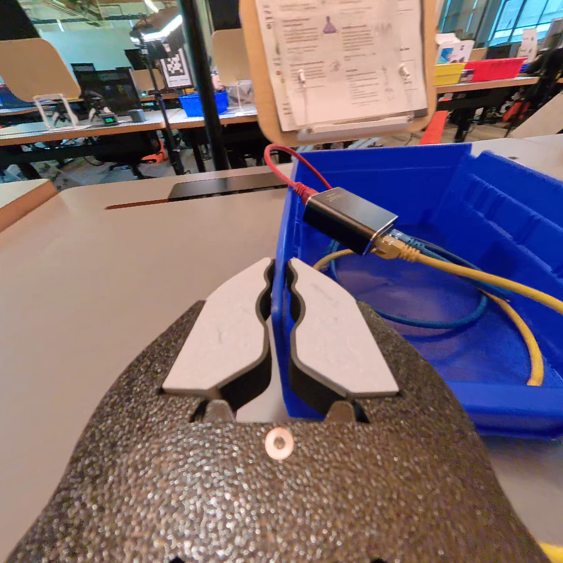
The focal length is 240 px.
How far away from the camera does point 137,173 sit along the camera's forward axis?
7.486 feet

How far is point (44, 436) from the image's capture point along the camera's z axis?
0.540ft

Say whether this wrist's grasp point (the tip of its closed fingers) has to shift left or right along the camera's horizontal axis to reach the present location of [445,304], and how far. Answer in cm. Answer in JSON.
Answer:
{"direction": "right", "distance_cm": 15.8}

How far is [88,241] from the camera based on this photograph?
1.220ft

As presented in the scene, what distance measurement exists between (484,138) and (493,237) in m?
4.65

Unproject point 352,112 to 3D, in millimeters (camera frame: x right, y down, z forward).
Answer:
(123, -292, 407)

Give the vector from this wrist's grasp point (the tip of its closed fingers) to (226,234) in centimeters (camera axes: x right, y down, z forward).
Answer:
(-8.4, -6.2, 22.0)

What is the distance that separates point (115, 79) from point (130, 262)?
9.640ft

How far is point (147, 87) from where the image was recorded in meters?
2.98

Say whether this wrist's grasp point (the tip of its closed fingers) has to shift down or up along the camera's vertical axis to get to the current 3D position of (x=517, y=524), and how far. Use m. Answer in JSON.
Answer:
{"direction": "down", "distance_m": 0.054}

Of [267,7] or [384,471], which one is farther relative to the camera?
[267,7]

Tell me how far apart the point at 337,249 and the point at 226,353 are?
24.5 cm

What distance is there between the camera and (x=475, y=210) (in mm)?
260

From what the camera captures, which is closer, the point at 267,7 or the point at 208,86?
the point at 267,7

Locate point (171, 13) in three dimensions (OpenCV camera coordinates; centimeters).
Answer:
(-52.7, -128.4, 113.1)

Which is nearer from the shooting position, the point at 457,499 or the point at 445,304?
the point at 457,499

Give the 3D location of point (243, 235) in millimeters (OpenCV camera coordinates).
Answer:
(-58, -70, 358)

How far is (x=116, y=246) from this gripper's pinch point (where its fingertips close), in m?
0.33

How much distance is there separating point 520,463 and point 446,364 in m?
0.06

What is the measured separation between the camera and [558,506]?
12.5cm

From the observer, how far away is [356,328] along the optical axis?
3.22 inches

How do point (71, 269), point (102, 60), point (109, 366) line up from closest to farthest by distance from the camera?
point (109, 366) < point (71, 269) < point (102, 60)

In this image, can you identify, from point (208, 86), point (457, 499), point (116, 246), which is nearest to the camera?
point (457, 499)

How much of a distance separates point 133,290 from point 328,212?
0.24m

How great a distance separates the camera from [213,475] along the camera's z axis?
0.04 metres

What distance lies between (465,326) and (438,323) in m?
0.04

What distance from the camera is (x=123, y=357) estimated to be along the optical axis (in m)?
0.21
